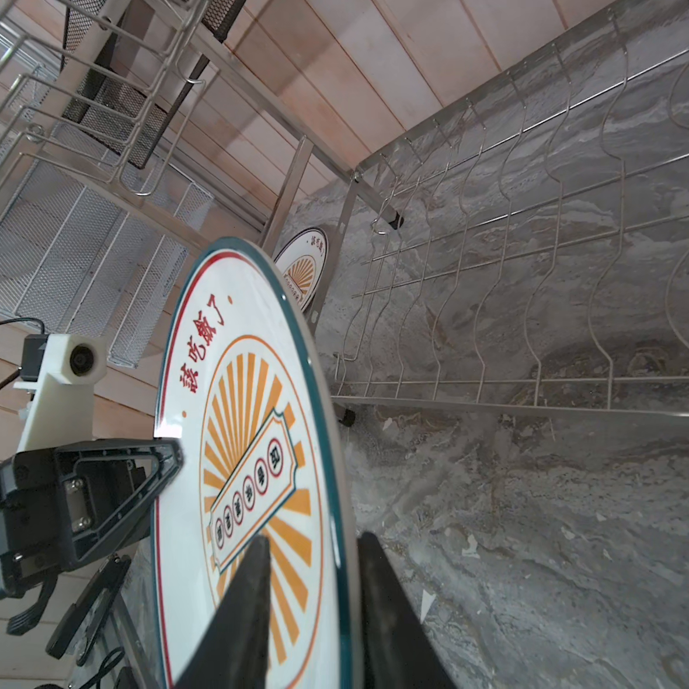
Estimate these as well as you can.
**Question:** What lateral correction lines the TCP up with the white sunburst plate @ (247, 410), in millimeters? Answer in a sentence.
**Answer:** The arm's lateral step to align the jaws with the white sunburst plate @ (247, 410) is 24 millimeters left.

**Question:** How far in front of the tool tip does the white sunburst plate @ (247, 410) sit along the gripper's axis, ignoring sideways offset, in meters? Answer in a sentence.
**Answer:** The gripper's remaining advance to be level with the white sunburst plate @ (247, 410) is 0.066 meters.

